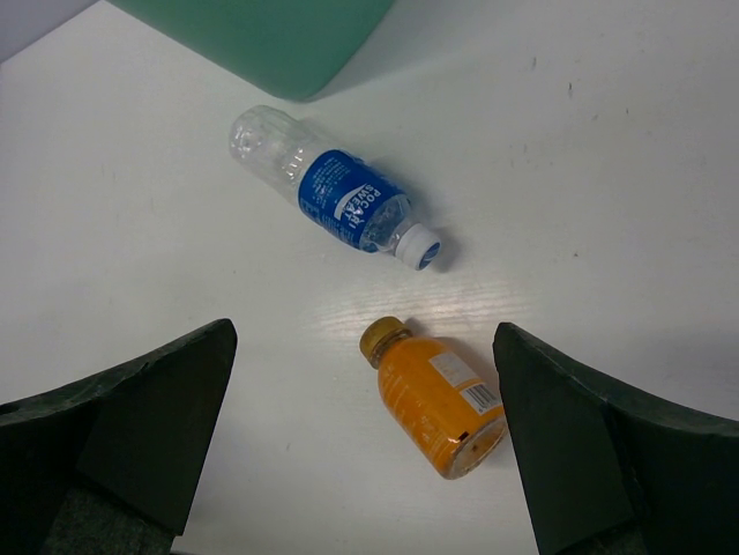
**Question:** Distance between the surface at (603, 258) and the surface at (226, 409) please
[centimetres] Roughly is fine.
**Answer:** Close to 36 centimetres.

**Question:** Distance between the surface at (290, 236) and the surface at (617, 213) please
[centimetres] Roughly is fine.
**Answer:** Close to 28 centimetres.

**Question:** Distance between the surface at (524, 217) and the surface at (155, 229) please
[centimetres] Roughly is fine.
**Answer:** Close to 41 centimetres.

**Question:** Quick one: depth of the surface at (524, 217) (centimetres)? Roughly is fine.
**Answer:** Its depth is about 33 centimetres.

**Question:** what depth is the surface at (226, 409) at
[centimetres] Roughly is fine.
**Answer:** The surface at (226, 409) sits about 45 centimetres away.

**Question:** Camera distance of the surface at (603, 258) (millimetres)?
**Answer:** The depth is 308 millimetres.

